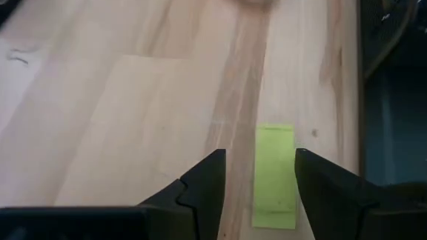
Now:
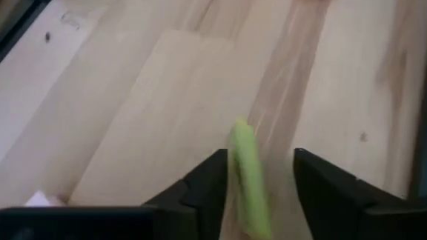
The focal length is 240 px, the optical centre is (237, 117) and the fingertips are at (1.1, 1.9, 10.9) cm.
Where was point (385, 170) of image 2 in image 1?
[336, 160]
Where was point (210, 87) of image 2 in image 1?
[168, 106]
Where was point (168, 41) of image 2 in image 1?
[123, 67]
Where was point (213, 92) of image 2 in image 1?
[172, 111]
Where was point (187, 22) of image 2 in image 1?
[139, 46]
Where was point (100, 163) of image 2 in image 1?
[71, 189]
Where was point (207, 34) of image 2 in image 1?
[161, 55]
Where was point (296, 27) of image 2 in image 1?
[244, 40]
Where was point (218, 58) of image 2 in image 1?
[174, 77]
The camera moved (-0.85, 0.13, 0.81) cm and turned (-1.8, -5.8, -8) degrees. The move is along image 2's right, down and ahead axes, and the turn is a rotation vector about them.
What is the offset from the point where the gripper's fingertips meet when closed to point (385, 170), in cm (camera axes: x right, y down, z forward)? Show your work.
Same point in image 1: (336, 160)
Lens distortion: small
With the camera's turn undone = (336, 160) rotated by (1.8, 5.8, 8) degrees = (358, 170)
Shift in x = 358 - 385 = -27 px
Pixels from centre = 358 - 237 = 121 px
Depth = (focal length * move right - pixels from centre * move ahead) / shift = (240 * (-0.85) - 121 * 0.81) / (-27) = (-204 - 98.01) / (-27) = -302.01 / (-27) = 11.2 cm
Right of the camera = (x - centre x) * depth / focal length = (385 - 237) * 11.2 / 240 = 6.9 cm
Down from the camera = (y - centre y) * depth / focal length = (170 - 117) * 11.2 / 240 = 2.5 cm
From the fingertips = (right, down, depth) - fingertips = (6.9, 2.5, 11.2) - (1.1, 1.9, 10.9) = (5.8, 0.6, 0.3) cm
Between the fingers? no
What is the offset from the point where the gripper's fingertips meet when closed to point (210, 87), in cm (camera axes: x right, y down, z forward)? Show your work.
Same point in image 1: (168, 106)
Lens distortion: small
With the camera's turn undone = (168, 106) rotated by (1.8, 5.8, 8) degrees = (196, 91)
Shift in x = 196 - 210 = -14 px
Pixels from centre = 196 - 237 = -41 px
Depth = (focal length * move right - pixels from centre * move ahead) / shift = (240 * (-0.85) - (-41) * 0.81) / (-14) = (-204 - (-33.21)) / (-14) = -170.79 / (-14) = 12.2 cm
Right of the camera = (x - centre x) * depth / focal length = (210 - 237) * 12.2 / 240 = -1.4 cm
Down from the camera = (y - centre y) * depth / focal length = (87 - 117) * 12.2 / 240 = -1.5 cm
From the fingertips = (right, down, depth) - fingertips = (-1.4, -1.5, 12.2) - (1.1, 1.9, 10.9) = (-2.5, -3.4, 1.3) cm
Between the fingers? no
